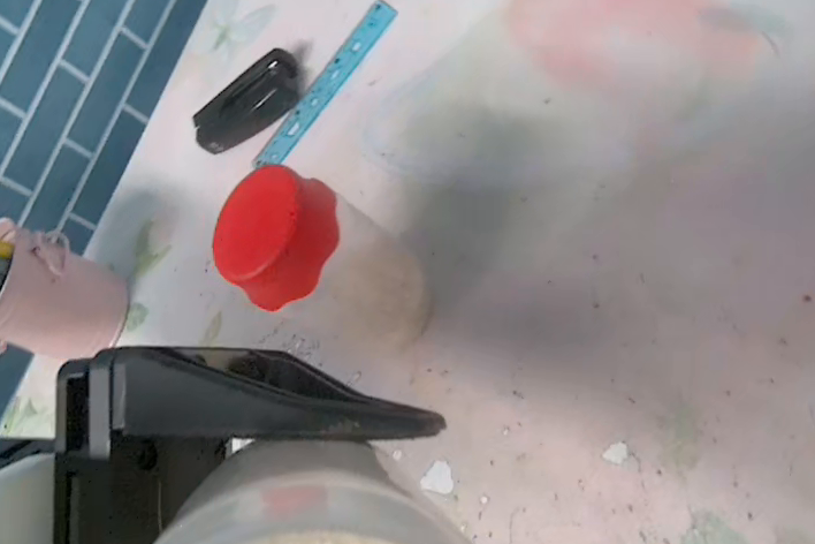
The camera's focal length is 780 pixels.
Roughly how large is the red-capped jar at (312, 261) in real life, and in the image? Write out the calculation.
Actual span ≈ 13.8 cm
Edges: (227, 197), (414, 338)
Span in pixels = √((414 - 227)² + (338 - 197)²) = 234 px
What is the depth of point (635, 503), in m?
0.37
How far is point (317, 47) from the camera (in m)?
0.65
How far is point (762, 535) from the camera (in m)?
0.33
